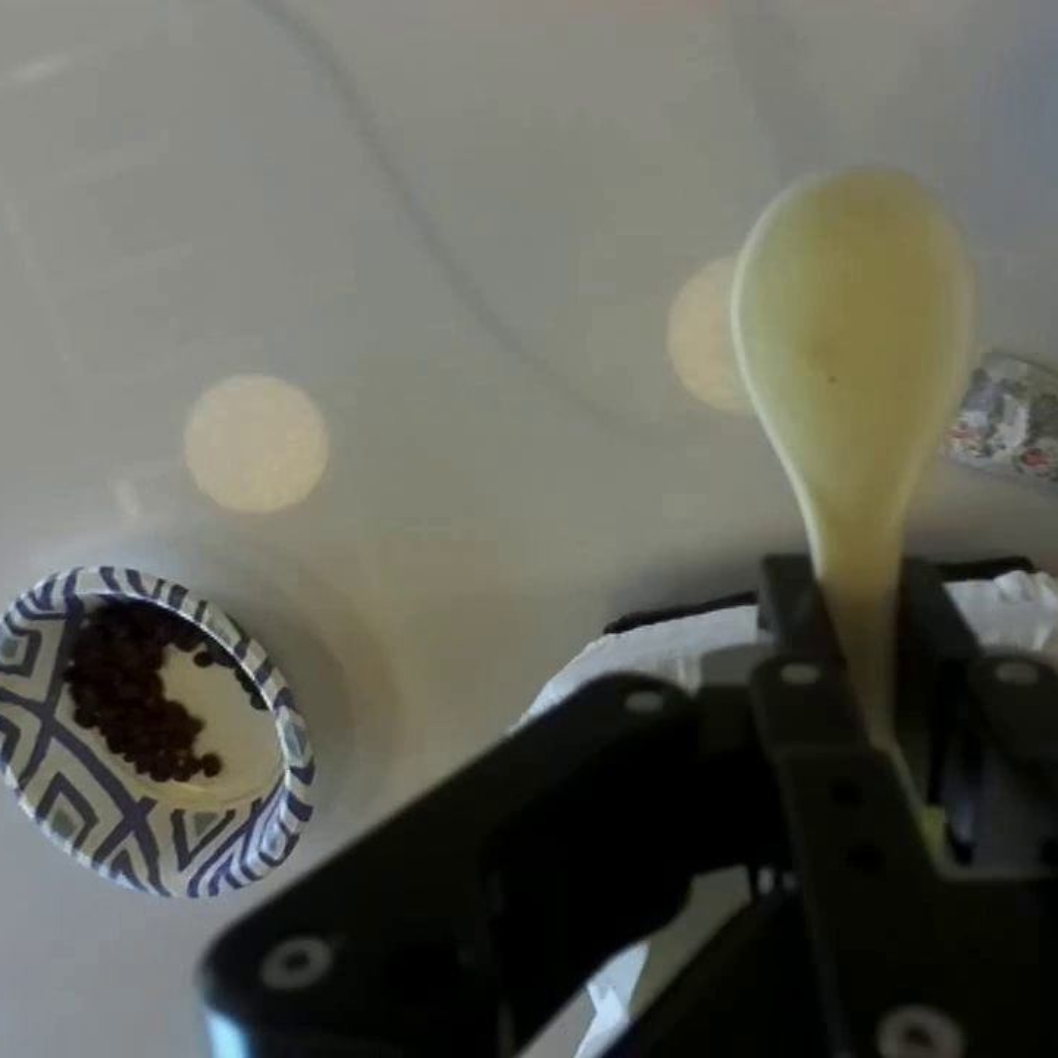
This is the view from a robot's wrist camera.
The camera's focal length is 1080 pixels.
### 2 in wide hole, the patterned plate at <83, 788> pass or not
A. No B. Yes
A.

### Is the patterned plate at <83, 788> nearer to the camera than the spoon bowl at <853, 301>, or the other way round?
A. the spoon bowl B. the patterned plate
A.

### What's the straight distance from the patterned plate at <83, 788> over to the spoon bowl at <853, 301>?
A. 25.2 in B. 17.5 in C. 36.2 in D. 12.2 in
B.

